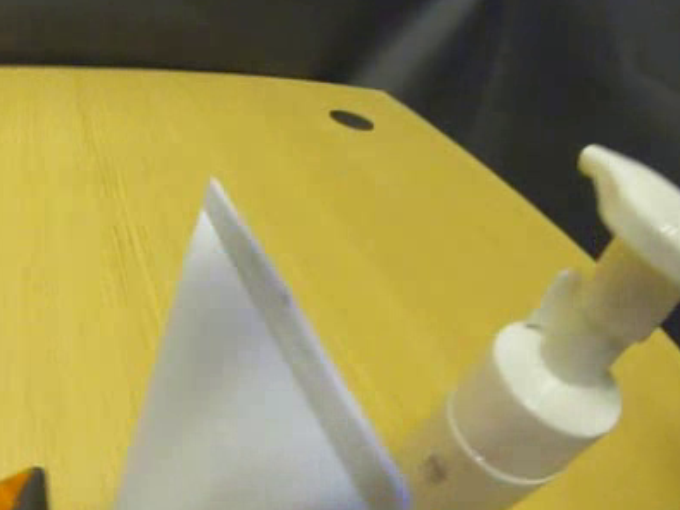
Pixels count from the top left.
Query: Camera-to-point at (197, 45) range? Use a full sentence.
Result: The z-distance from the camera to the point at (197, 45) is 61.1 centimetres.
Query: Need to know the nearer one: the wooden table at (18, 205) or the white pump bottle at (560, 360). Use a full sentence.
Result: In this photo, of the wooden table at (18, 205) and the white pump bottle at (560, 360), the one closer to the camera is the white pump bottle.
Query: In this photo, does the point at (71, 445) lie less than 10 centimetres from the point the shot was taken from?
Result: no
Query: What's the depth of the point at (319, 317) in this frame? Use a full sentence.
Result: The distance between the lens and the point at (319, 317) is 31.5 centimetres.
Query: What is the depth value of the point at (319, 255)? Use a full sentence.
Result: The point at (319, 255) lies at roughly 36.7 centimetres from the camera.
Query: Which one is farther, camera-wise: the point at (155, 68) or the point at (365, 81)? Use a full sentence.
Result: Given the point at (155, 68) and the point at (365, 81), the farther one from the lens is the point at (365, 81).
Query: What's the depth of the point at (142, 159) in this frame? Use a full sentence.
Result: The point at (142, 159) lies at roughly 40.5 centimetres from the camera.
